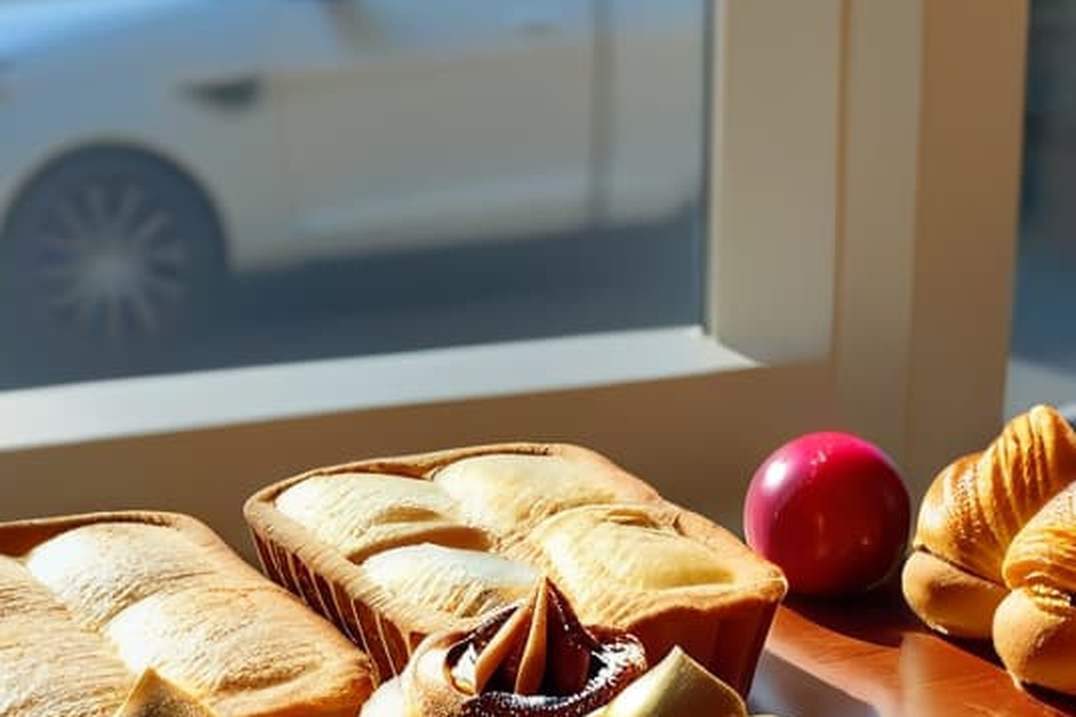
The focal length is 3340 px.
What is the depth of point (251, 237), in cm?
124.3
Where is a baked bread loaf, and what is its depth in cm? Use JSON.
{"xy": [45, 653], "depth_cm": 77.9}
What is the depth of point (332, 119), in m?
1.249
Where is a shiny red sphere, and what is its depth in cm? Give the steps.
Pixel: (830, 513)
Opposite edges: (759, 468), (902, 561)
Span in the image = sqrt((902 - 759)**2 + (561 - 468)**2) = 171 px
Physical span ~ 4.6 cm
Distance = focal length * physical span / span in the image = 3340 * 4.6 / 171 = 89.8 cm
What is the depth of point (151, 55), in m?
1.201
